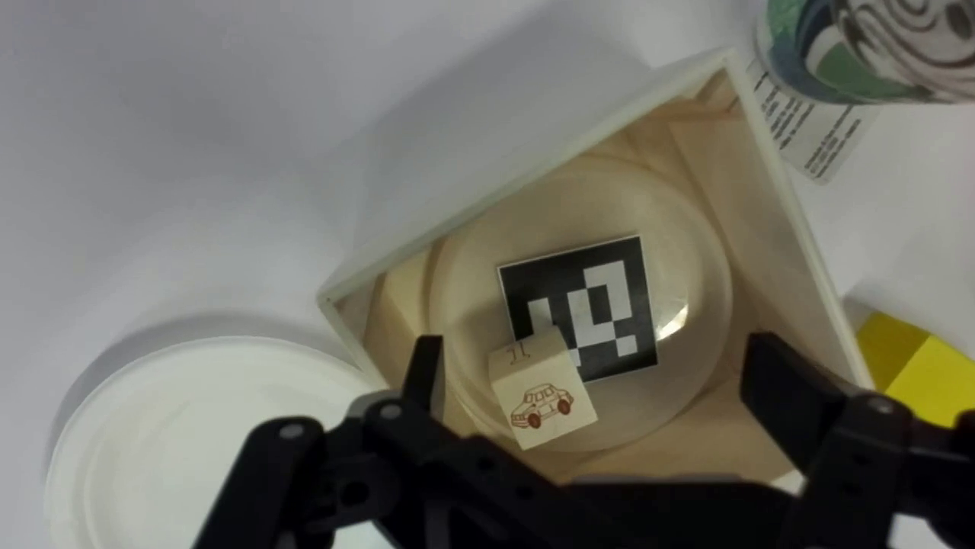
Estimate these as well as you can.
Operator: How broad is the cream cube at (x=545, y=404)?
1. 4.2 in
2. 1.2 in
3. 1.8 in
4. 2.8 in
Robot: 2. 1.2 in
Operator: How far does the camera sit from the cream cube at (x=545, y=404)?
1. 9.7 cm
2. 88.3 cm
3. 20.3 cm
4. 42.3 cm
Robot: 3. 20.3 cm
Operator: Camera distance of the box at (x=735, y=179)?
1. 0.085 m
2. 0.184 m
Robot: 2. 0.184 m
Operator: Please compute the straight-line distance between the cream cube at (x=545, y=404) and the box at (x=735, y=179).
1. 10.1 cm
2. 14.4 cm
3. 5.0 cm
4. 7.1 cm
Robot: 1. 10.1 cm
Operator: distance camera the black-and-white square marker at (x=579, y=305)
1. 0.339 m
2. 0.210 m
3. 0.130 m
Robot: 2. 0.210 m
